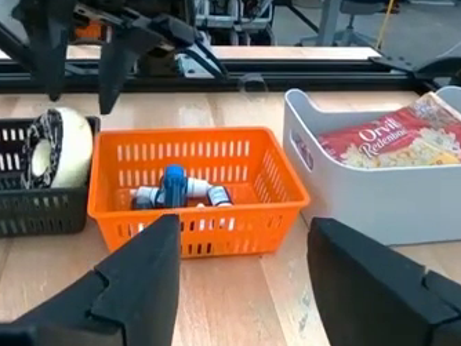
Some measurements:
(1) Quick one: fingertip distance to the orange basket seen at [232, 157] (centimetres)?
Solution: 29.3
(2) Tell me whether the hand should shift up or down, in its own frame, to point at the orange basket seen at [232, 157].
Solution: down
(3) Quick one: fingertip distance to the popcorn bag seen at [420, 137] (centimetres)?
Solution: 33.8
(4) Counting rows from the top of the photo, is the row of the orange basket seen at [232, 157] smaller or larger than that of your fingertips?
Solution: smaller
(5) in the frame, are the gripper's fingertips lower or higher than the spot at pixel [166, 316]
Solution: higher
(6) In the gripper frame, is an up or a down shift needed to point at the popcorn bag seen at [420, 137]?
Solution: down
